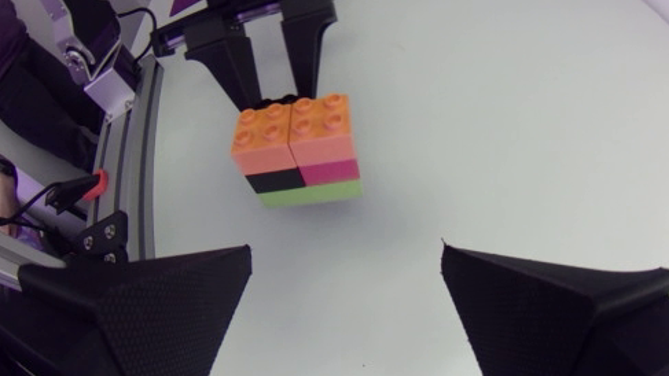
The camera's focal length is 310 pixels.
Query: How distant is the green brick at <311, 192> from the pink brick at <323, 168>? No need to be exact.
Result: 23 mm
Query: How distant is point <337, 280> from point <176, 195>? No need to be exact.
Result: 191 mm
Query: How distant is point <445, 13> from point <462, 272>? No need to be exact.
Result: 357 mm
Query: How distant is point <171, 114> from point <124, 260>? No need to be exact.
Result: 210 mm
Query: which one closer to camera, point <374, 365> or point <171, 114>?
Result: Point <374, 365>
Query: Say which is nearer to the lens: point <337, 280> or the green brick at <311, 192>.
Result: The green brick at <311, 192>
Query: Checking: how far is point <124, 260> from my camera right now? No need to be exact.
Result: 225 mm
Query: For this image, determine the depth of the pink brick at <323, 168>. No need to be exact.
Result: 164 mm
